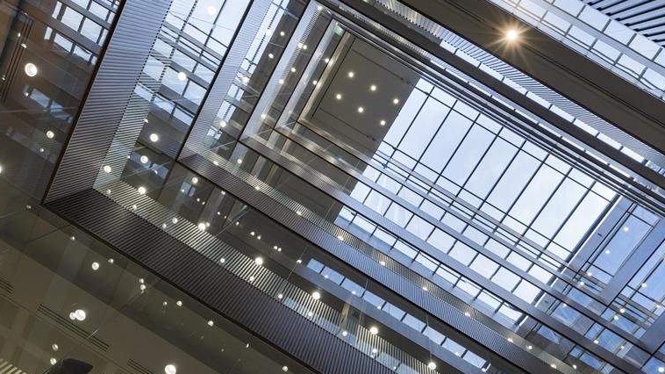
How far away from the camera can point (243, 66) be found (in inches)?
437

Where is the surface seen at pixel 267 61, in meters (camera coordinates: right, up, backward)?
(-1.74, 3.33, -11.99)

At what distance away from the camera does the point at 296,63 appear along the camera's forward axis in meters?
13.7

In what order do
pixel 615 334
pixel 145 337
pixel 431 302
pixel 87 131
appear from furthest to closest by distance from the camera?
pixel 615 334
pixel 431 302
pixel 87 131
pixel 145 337

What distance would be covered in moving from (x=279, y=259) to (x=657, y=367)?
36.2 ft

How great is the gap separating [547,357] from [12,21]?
11.3 metres

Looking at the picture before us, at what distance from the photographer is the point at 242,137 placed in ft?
40.7

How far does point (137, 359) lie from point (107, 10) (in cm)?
448

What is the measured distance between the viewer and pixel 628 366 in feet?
38.1

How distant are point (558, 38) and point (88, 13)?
654 cm

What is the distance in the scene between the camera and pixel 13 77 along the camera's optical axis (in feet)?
19.1

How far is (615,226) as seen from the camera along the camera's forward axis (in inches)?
678

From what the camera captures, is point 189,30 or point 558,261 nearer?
point 189,30

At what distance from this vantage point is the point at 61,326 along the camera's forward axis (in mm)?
4908

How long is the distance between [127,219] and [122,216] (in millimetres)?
93

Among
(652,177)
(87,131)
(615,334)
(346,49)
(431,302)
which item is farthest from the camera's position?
(346,49)

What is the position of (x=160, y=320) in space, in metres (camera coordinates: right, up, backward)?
(-2.21, -1.72, -5.83)

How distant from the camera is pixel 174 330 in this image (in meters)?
5.80

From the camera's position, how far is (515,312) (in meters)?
11.7

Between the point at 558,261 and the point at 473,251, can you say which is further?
the point at 558,261

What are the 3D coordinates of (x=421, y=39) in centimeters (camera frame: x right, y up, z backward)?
(189, 311, -955)

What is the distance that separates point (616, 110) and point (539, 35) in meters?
1.47

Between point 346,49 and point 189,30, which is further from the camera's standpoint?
point 346,49
